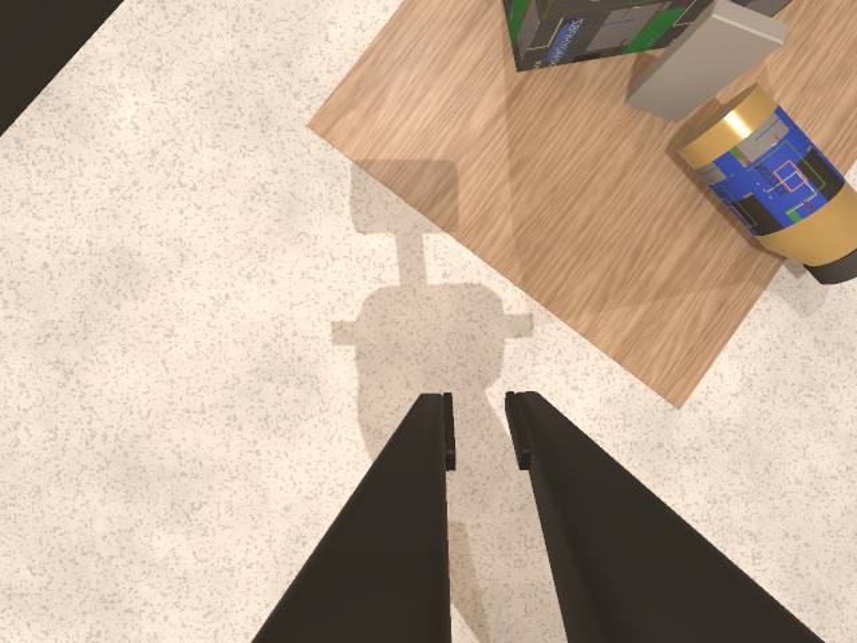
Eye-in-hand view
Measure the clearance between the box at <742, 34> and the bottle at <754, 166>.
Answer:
1.0 centimetres.
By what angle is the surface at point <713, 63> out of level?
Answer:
90 deg.
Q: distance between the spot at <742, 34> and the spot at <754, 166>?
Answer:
6.4 centimetres.
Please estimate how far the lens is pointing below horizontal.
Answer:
86 deg.
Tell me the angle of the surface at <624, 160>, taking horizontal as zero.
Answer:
0 deg.
